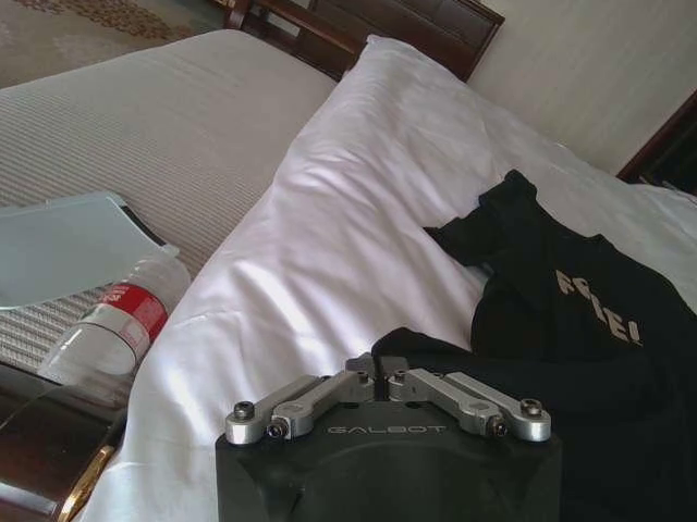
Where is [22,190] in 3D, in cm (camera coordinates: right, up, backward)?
(-39.8, 9.2, -51.4)

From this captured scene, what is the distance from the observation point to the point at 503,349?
0.385m

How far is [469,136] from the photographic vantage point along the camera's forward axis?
0.929 meters

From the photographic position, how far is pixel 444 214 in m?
0.580

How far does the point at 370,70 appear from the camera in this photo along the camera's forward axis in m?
1.138

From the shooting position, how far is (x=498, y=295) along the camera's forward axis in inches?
17.00

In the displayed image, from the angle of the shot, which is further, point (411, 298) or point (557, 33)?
point (557, 33)

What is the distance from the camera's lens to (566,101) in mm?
3316

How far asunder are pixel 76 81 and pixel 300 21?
3.121 ft

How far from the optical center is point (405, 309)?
1.225 feet

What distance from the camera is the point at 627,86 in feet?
10.501

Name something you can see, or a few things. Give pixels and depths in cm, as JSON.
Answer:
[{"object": "plastic bottle", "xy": [114, 325], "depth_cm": 37.5}]

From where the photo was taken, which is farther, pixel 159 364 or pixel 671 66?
pixel 671 66

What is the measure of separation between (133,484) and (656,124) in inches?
163.54

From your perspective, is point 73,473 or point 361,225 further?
point 361,225

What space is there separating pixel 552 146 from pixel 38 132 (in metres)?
1.327

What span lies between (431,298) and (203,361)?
212 mm

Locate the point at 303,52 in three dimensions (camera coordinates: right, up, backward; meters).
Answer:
(-0.322, 1.450, -2.887)
